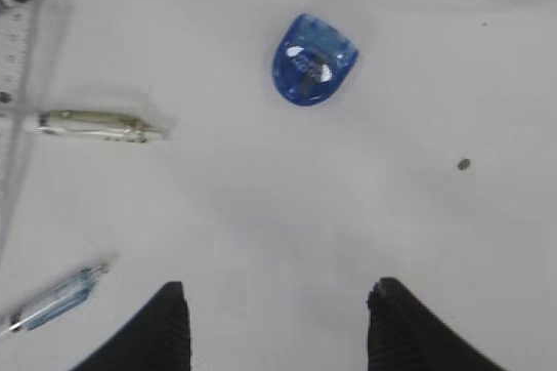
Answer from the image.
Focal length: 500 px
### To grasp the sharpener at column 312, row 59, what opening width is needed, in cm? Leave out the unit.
3.6

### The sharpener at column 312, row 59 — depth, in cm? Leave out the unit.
24.4

